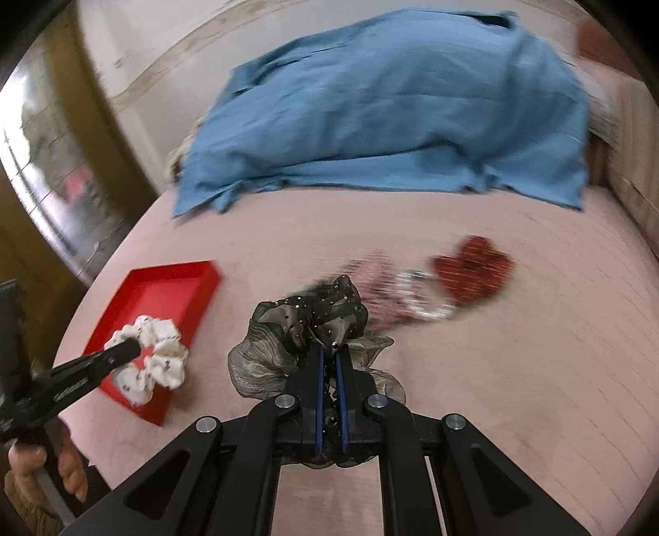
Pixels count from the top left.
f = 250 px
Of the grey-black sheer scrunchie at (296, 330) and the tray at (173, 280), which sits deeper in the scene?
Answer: My answer is the tray.
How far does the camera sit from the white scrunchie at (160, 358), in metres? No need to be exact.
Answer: It's 0.19 m away.
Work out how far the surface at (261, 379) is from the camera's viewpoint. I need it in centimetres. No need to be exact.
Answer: About 11 cm from the camera.
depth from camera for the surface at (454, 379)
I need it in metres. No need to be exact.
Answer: The surface at (454, 379) sits about 0.20 m away.
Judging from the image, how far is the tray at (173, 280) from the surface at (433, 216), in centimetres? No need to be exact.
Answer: I get 44 cm.
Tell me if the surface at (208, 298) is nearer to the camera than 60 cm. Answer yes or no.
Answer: yes
